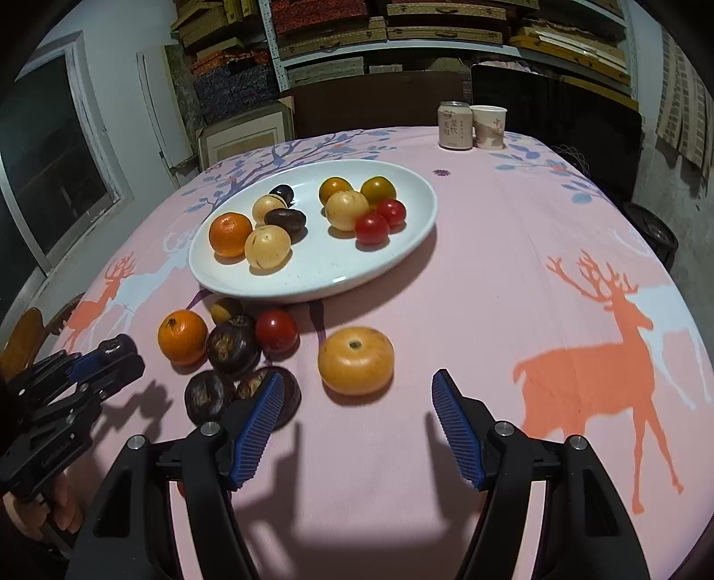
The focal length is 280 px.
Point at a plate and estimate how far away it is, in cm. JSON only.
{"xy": [325, 264], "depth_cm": 23.5}
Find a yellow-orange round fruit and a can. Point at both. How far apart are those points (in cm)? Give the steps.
Yellow-orange round fruit: at (355, 361), depth ≈ 14.5 cm
Can: at (454, 115), depth ≈ 37.6 cm
Difference in the image plane ≈ 39.8 cm
Depth difference = 37.6 - 14.5 = 23.1 cm
Straight-line distance = sqrt(difference in the image plane^2 + depth difference^2) = sqrt(39.8^2 + 23.1^2) = 46.0 cm
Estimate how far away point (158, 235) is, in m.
0.366
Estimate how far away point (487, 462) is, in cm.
6.3
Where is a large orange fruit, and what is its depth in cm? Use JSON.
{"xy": [182, 331], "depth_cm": 17.3}
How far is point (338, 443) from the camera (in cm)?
14.1
